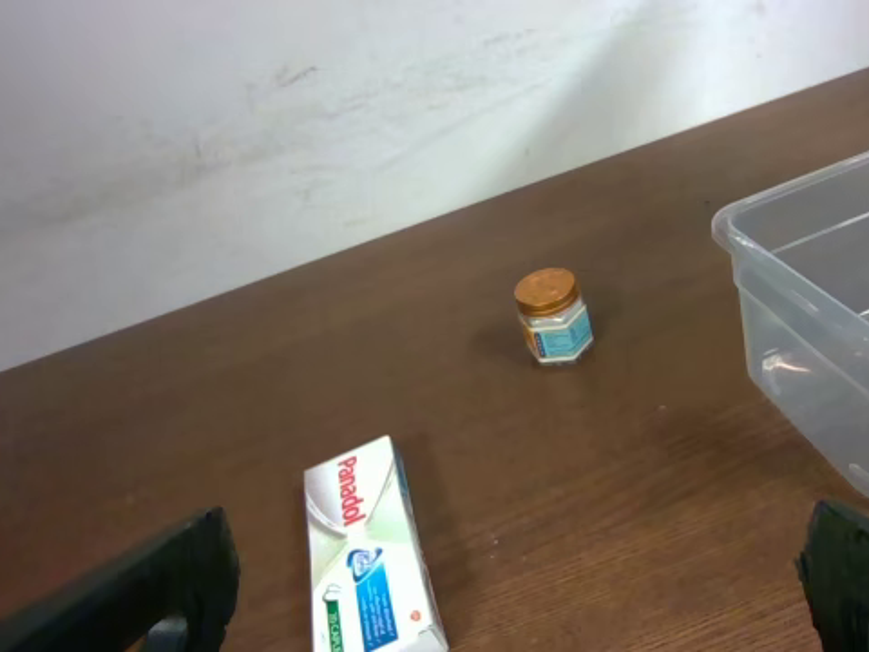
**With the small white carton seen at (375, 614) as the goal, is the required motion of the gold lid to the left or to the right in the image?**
left

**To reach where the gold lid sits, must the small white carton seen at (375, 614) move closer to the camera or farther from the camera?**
farther

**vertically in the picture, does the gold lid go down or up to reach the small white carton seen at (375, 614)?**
down

